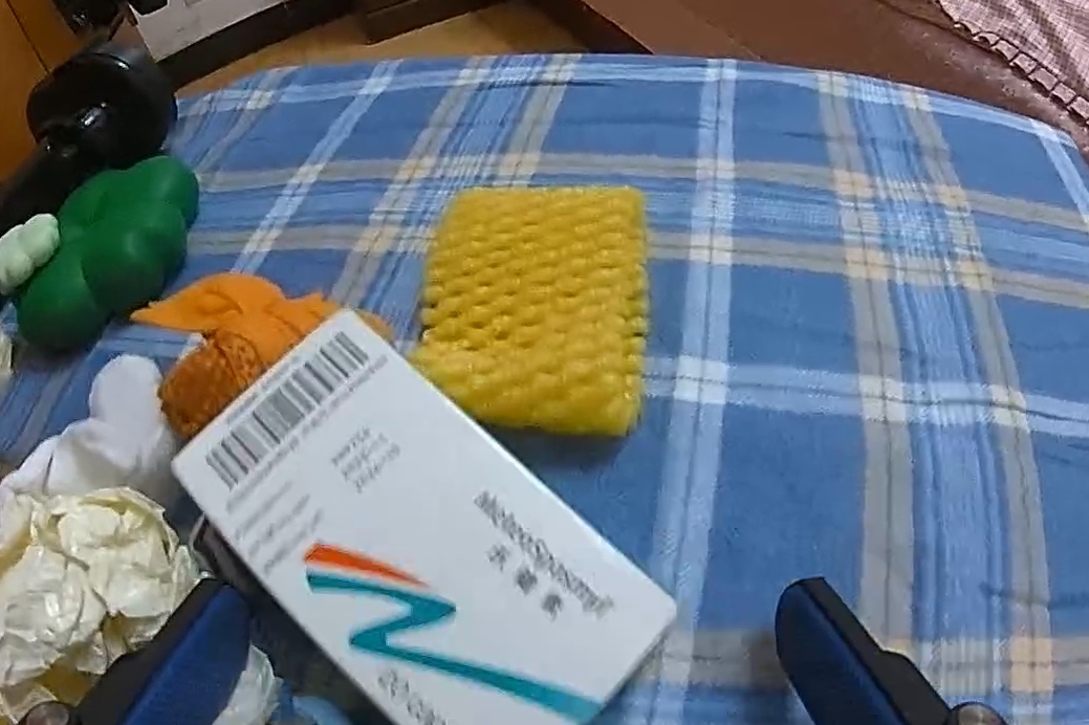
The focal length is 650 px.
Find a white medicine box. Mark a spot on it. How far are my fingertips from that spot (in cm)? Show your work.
Where the fingertips would meet: pixel (514, 579), depth ≈ 12.9 cm
White medicine box: pixel (421, 565), depth ≈ 10.7 cm
Forward = object depth - fingertip depth = 10.7 - 12.9 = -2.2 cm
Right of the fingertips ≈ -1.6 cm
Down from the fingertips ≈ -0.9 cm
Straight-line distance = √(forward² + right² + down²) = √((-2.2)² + (-1.6)² + (-0.9)²) = 2.9 cm
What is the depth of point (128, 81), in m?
0.23
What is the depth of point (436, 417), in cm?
11.9
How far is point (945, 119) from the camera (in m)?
0.20
